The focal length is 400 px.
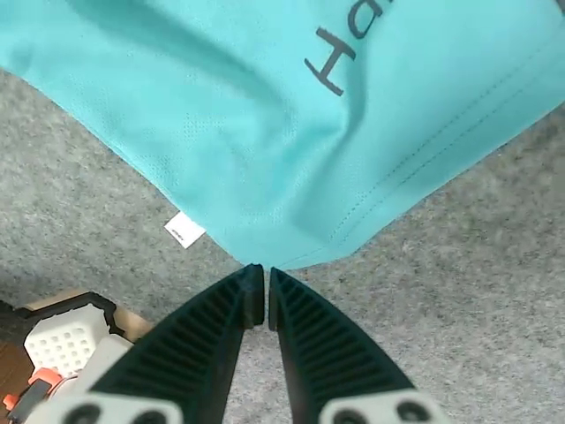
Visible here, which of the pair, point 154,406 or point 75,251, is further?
point 75,251

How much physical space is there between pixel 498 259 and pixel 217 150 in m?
0.142

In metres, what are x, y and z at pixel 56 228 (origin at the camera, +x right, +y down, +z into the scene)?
(-0.128, 0.009, 0.218)

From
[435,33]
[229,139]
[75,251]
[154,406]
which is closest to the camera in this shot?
[154,406]

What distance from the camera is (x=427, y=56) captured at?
0.480ft

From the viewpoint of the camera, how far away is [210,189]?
188mm

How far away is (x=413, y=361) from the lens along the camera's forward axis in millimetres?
239

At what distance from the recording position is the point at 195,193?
18.9 centimetres

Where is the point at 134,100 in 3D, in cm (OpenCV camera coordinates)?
(-6.6, -4.7, 16.8)

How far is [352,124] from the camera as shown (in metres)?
0.164

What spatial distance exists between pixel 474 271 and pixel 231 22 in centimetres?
15.8

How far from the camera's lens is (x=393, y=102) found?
0.514ft

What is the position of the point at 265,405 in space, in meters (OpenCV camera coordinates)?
(-0.018, 0.137, 0.284)

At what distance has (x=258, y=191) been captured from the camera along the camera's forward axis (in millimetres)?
185

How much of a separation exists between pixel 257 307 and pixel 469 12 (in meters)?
0.122

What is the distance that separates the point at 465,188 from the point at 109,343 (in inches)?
8.17

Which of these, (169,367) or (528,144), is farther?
(528,144)

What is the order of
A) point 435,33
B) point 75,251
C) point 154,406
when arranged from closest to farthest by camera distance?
1. point 154,406
2. point 435,33
3. point 75,251

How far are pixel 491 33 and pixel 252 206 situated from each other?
0.117m

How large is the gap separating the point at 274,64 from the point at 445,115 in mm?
70

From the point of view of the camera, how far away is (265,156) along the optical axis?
0.578 feet

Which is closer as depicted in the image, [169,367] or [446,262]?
[169,367]

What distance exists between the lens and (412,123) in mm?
160
